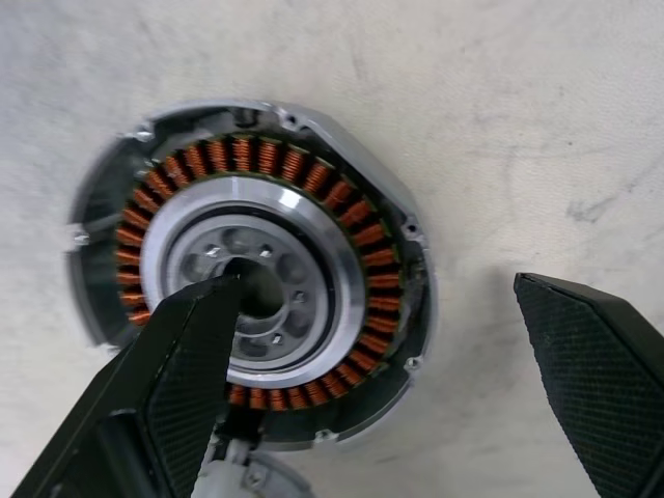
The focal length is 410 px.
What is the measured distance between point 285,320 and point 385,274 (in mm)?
28

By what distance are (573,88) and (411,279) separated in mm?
57

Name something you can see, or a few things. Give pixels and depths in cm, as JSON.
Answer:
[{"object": "motor housing", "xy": [103, 202], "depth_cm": 9.9}, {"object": "spoked rotor", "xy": [329, 272], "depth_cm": 9.6}]

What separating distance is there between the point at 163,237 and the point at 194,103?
0.112ft

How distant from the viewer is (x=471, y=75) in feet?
0.31

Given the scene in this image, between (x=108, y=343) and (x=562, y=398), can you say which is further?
(x=108, y=343)

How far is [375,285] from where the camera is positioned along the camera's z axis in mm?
97

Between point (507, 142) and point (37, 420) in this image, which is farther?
point (37, 420)

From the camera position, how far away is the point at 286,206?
0.09 m

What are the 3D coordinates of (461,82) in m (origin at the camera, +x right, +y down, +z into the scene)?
(0.030, -0.040, 0.095)

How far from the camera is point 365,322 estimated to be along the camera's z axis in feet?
0.33

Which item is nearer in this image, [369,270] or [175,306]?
[175,306]

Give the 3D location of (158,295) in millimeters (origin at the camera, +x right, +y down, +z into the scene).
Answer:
(-46, 11, 106)

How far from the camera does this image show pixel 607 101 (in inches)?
3.61

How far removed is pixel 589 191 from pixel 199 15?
106 mm

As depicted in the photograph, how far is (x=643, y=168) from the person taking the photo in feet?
0.31

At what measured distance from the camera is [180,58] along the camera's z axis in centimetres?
10.5

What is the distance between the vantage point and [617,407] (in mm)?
65
